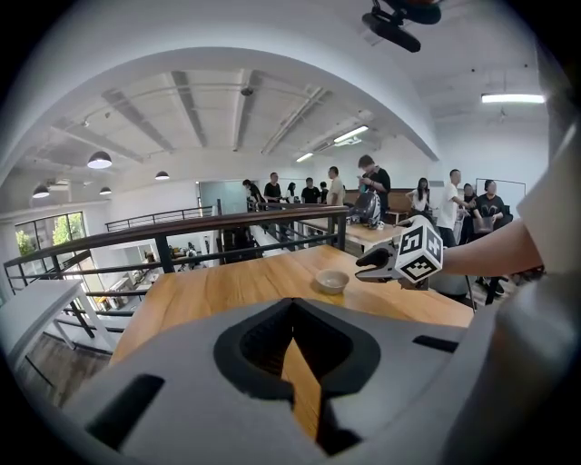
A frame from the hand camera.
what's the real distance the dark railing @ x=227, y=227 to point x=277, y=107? It's about 393 cm.
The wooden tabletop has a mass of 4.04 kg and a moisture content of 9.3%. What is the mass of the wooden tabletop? The wooden tabletop has a mass of 4.04 kg.
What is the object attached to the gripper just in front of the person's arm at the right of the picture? It is a white cube with black marker patterns on its faces.
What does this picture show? A fisheye view from a gripper shows a wooden table with a small bowl on it, a second gripper with a black-and-white patterned cube, and people gathered in a bright white upper-level room behind a railing.
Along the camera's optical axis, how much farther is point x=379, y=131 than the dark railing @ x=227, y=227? About 237 cm.
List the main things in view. In view are a wooden table, a small bowl, grippers, a patterned cube, dark railings, a white table, hanging lamps, windows and several people.
